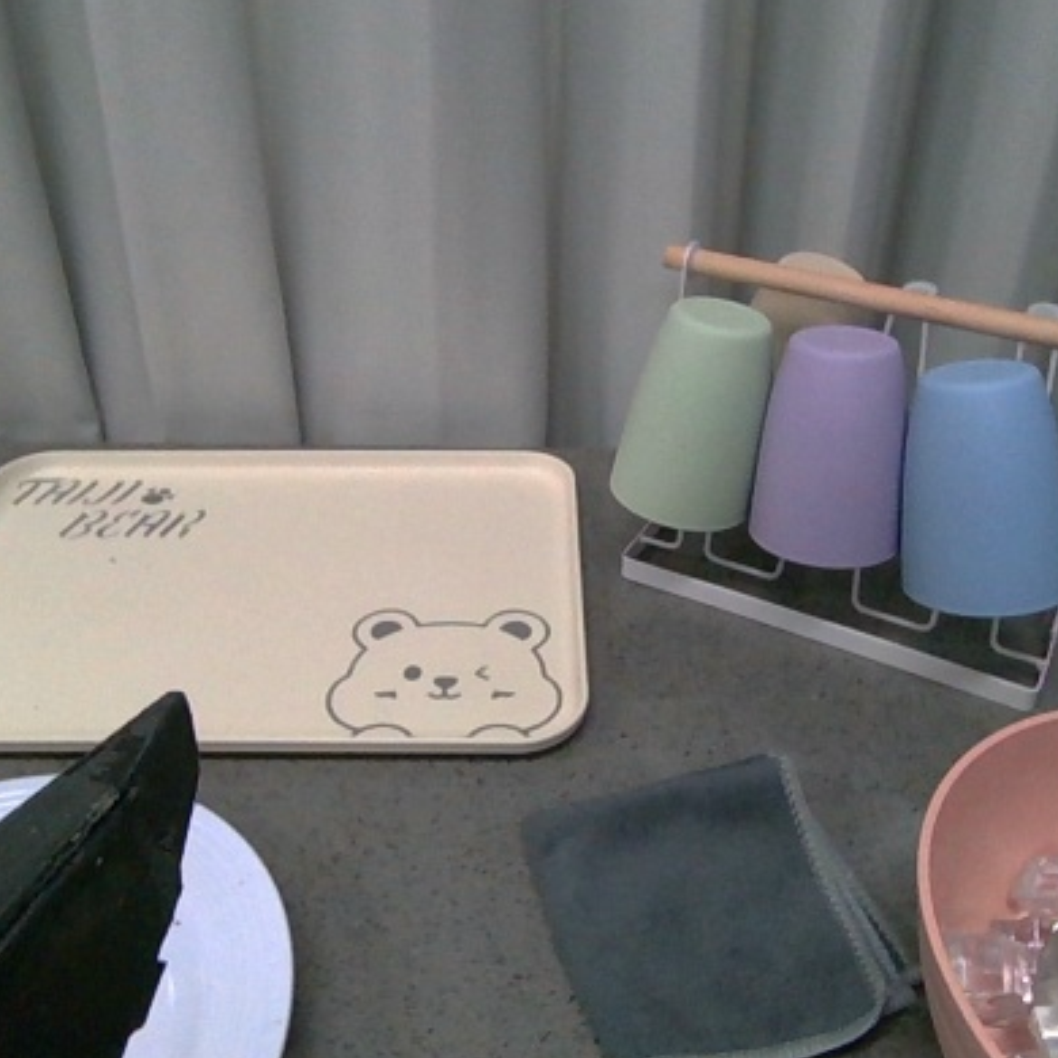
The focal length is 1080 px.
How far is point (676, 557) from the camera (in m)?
0.64
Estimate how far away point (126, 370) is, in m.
0.76
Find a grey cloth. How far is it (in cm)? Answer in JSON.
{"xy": [709, 910], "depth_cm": 42.4}
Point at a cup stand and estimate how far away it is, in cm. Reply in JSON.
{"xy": [812, 598], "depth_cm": 60.3}
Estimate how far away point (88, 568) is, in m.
0.65
